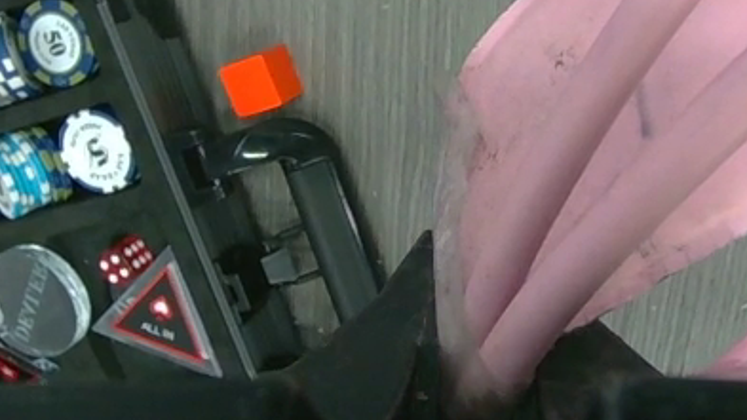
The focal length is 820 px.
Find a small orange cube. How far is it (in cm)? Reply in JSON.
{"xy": [261, 80], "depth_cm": 37.6}
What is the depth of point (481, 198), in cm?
10.0
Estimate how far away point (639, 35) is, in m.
0.085
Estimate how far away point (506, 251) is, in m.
0.092
